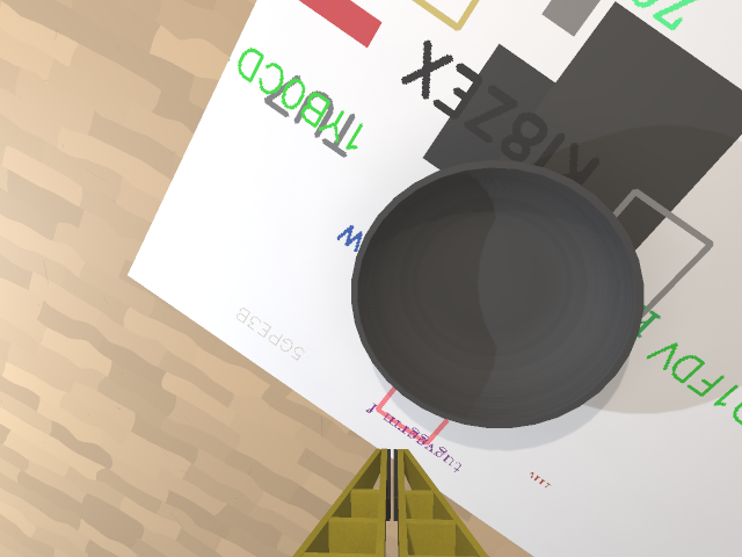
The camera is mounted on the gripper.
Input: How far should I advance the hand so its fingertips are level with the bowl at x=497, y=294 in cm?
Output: 10.6 centimeters
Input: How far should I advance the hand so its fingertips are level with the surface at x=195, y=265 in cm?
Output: 13.8 centimeters
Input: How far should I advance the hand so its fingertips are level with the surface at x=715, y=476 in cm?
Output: 10.4 centimeters
